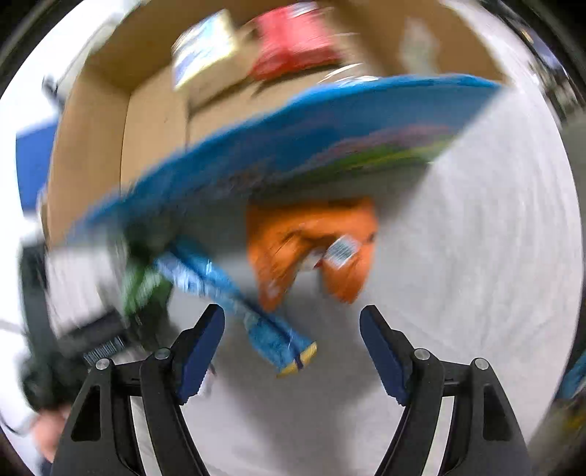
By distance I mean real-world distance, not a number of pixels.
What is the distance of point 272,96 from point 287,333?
18.0 centimetres

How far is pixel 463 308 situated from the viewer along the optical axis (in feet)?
0.410

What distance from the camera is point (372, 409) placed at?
0.141 m

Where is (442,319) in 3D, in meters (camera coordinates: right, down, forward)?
(0.106, 0.050, 0.129)

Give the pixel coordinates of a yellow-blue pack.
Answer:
(204, 51)

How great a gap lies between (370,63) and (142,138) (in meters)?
0.236

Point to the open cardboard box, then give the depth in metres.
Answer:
[146, 121], 0.185 metres

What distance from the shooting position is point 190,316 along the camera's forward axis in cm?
18.0

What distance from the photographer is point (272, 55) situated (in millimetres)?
130

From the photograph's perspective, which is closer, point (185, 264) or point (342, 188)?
point (342, 188)

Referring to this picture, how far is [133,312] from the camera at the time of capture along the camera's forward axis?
6.63 inches

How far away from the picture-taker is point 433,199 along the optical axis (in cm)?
13.0

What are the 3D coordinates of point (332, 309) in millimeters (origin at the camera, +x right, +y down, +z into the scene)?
(27, 42, 150)

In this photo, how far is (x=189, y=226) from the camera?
17.7 centimetres

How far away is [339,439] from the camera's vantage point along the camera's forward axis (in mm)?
146

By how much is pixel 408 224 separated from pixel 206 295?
0.156 metres

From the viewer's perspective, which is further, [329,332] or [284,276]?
[329,332]

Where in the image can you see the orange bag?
(311,246)

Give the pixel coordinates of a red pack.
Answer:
(293, 40)

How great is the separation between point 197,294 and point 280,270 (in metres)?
0.096

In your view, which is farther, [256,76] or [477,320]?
[256,76]

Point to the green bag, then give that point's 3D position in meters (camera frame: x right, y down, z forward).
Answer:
[140,289], at (-0.143, 0.038, 0.175)
